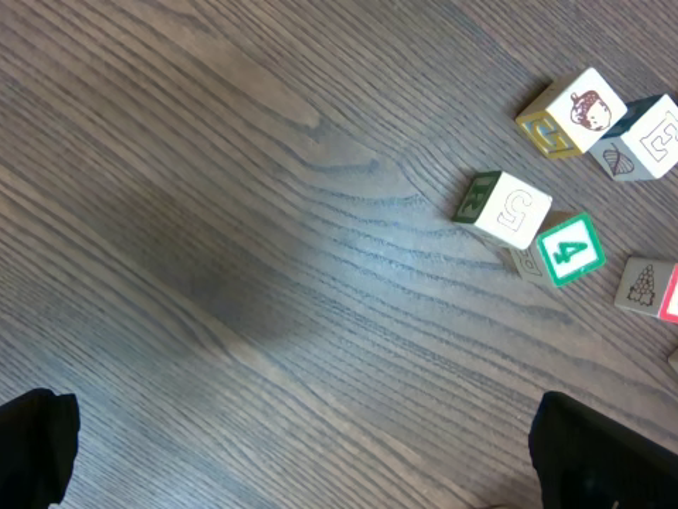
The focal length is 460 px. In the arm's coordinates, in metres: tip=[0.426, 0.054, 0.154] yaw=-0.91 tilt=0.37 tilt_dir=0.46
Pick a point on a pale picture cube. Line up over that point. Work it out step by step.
Pale picture cube: at (578, 108)
Going straight down, the gripper lands at: (263, 290)
Offset right in the image ≈ 0.153 m
Offset up in the image ≈ 0.095 m
Image right, in the arm's axes = (cos(yaw), sin(yaw)) = (cos(-0.91), sin(-0.91)) = (0.614, -0.790)
Image up, in the arm's axes = (-sin(yaw), cos(yaw)) = (0.790, 0.614)
Move = offset right · image right + offset up · image up = 0.153 · (0.614, -0.790) + 0.095 · (0.790, 0.614) = (0.169, -0.063) m
New position = tip + move = (0.426, 0.054) + (0.169, -0.063) = (0.595, -0.009) m
Length of the move = √(0.169² + (-0.063)²) = 0.180 m
Lined up before the move (within 0.02 m)? 0.180 ≥ 0.02, so no
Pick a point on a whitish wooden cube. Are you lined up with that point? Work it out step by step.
Whitish wooden cube: at (503, 209)
Going straight down, the gripper lands at: (263, 290)
Offset right in the image ≈ 0.118 m
Offset up in the image ≈ 0.045 m
Image right, in the arm's axes = (cos(yaw), sin(yaw)) = (cos(-0.91), sin(-0.91)) = (0.614, -0.790)
Image up, in the arm's axes = (-sin(yaw), cos(yaw)) = (0.790, 0.614)
Move = offset right · image right + offset up · image up = 0.118 · (0.614, -0.790) + 0.045 · (0.790, 0.614) = (0.108, -0.066) m
New position = tip + move = (0.426, 0.054) + (0.108, -0.066) = (0.534, -0.012) m
Length of the move = √(0.108² + (-0.066)²) = 0.127 m
Lined up (within 0.02 m)? 0.127 ≥ 0.02, so no
